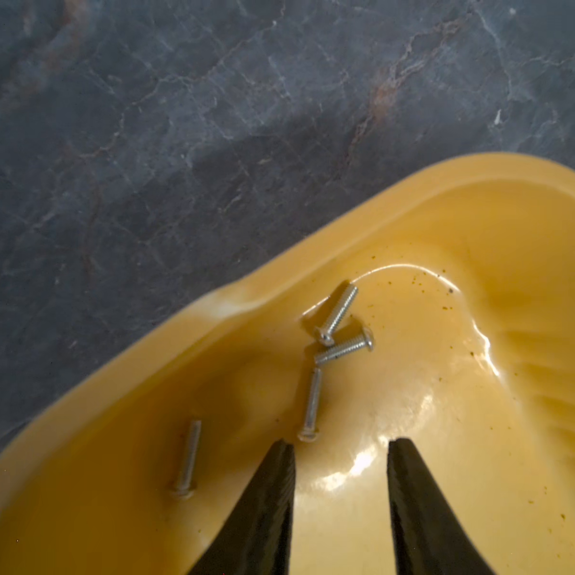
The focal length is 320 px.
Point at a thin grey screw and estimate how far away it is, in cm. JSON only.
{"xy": [324, 332], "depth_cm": 12.1}
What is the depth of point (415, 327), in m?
0.131
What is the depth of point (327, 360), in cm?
12.2
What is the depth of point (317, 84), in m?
0.128
